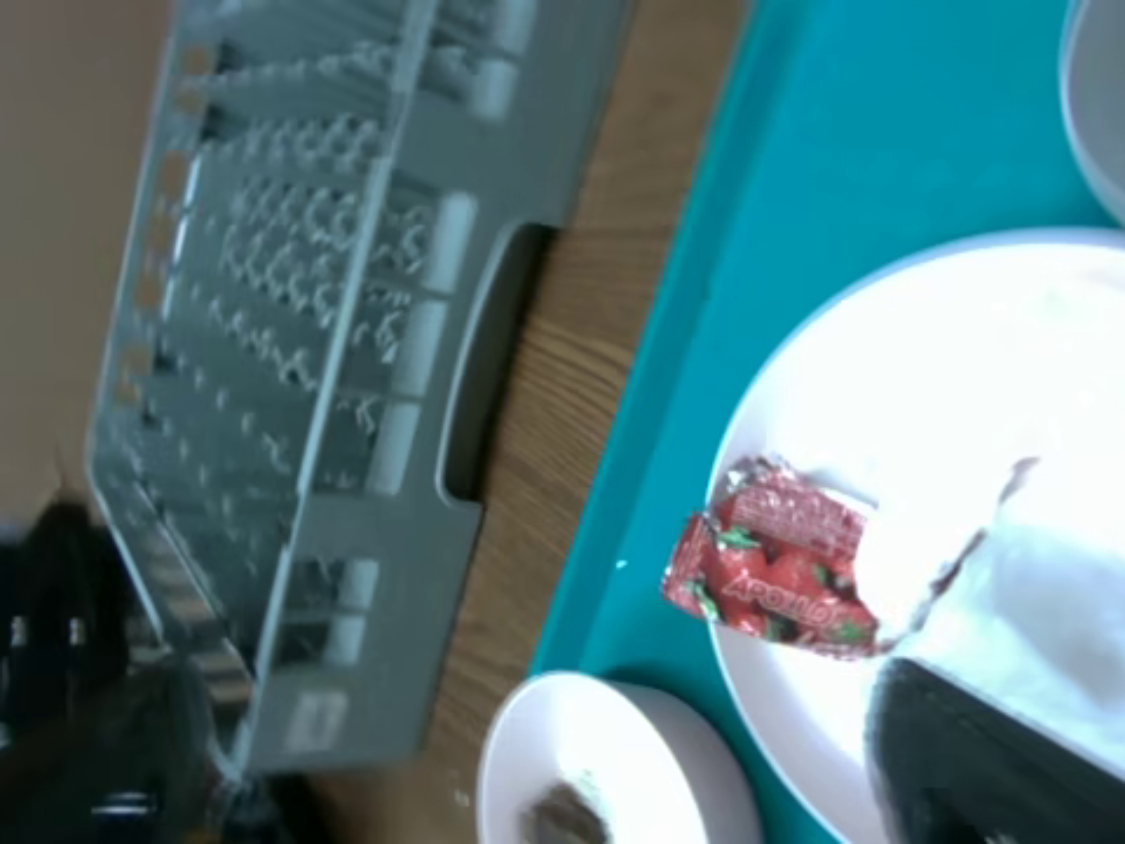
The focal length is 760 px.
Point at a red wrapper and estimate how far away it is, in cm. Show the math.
Location: (762, 559)
Edge pixels: (762, 636), (817, 487)
Size in the image = √((817 - 762)² + (636 - 487)²) = 159 px
Real size ≈ 5.2 cm
Depth = focal length × real size / size in the image = 760 × 5.2 / 159 = 24.9 cm
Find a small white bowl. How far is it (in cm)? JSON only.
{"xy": [605, 737], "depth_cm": 30.5}
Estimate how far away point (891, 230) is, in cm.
26.4
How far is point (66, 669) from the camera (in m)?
0.325
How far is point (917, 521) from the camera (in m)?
0.239
